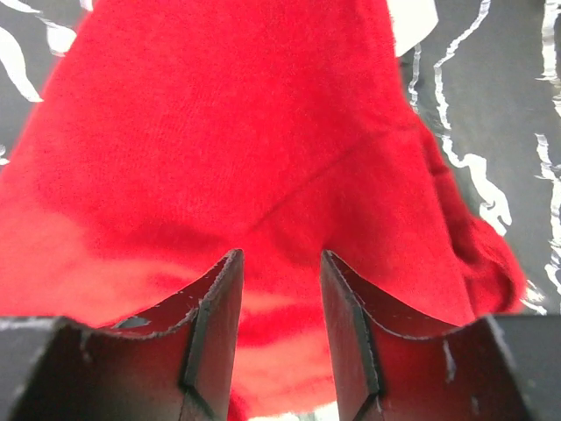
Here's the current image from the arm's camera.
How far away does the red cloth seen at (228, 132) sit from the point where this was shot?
15.2 centimeters
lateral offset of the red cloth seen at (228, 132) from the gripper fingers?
2.3 centimeters left
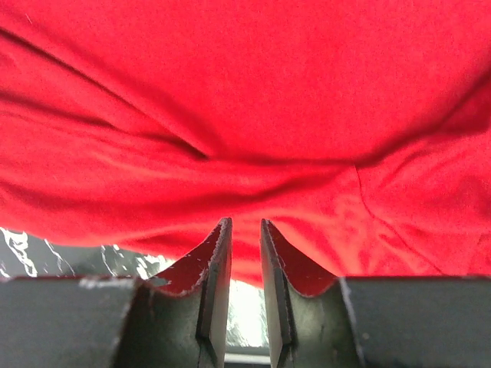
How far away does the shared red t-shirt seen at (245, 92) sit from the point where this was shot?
17.9 centimeters
